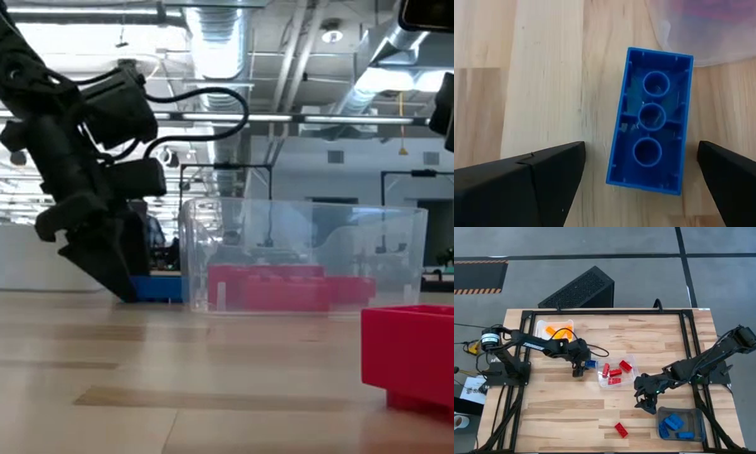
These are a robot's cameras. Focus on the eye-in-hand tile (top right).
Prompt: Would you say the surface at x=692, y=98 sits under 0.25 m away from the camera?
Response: Yes

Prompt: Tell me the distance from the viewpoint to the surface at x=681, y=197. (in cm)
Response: 10.1

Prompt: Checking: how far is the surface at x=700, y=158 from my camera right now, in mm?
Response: 99

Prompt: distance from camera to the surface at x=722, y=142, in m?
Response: 0.104

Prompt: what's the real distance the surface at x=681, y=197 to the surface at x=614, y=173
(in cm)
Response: 3.9

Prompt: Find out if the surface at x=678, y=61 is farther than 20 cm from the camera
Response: No

